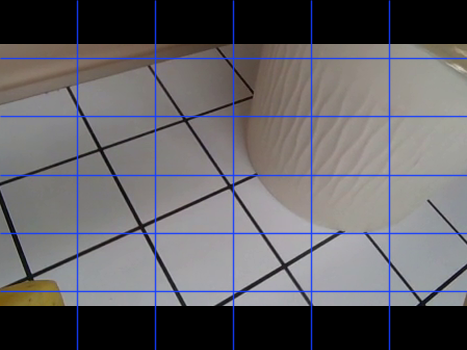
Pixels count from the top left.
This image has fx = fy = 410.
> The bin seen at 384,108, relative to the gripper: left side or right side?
right
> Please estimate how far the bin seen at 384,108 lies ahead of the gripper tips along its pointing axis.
20.7 cm
